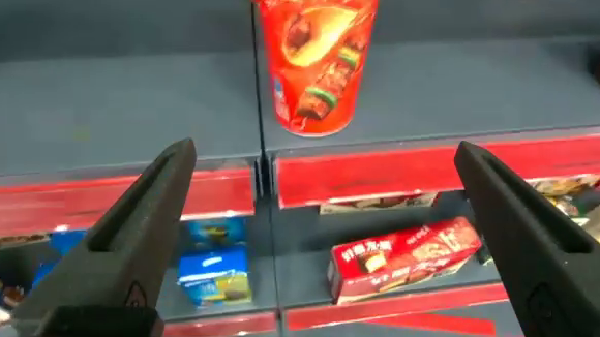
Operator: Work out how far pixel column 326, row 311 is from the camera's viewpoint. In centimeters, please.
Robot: 55.9
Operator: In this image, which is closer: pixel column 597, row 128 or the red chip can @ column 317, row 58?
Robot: red chip can @ column 317, row 58
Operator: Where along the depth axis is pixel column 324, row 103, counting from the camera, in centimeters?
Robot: 23.2
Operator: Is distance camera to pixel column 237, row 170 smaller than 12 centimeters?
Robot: no
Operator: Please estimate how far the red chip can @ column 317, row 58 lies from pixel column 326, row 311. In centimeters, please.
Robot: 46.5
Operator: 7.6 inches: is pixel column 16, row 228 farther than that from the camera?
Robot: yes
